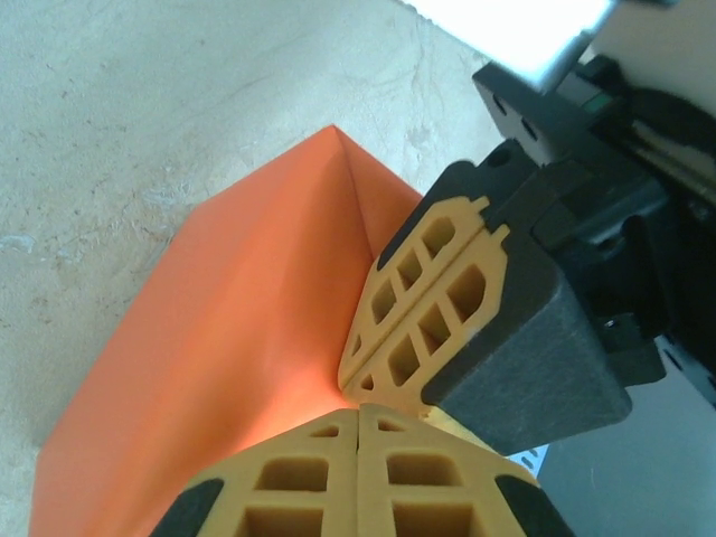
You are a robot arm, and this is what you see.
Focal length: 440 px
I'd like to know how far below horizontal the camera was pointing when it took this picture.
59 degrees
